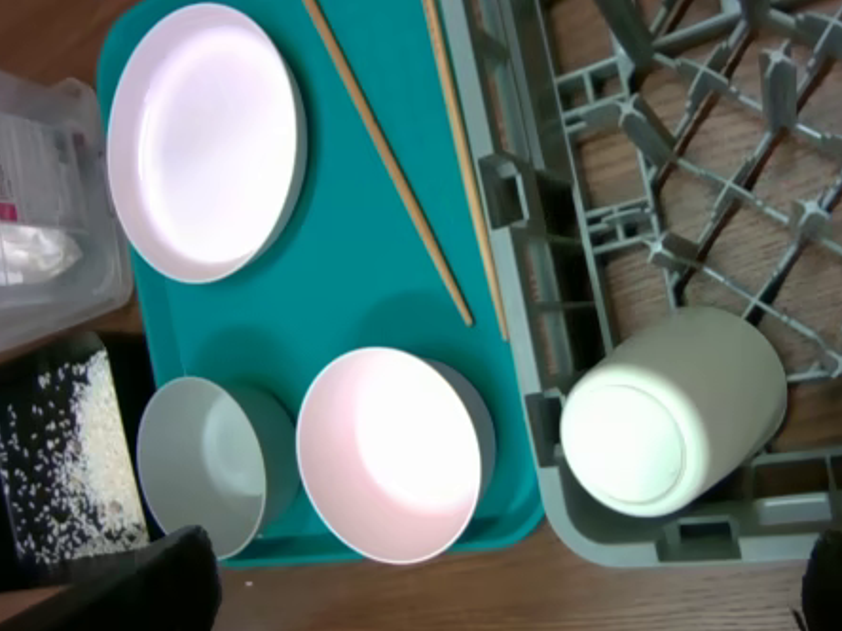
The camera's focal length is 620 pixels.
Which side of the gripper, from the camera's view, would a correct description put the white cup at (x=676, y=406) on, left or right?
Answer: right
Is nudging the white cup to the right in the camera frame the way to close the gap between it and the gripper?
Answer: no
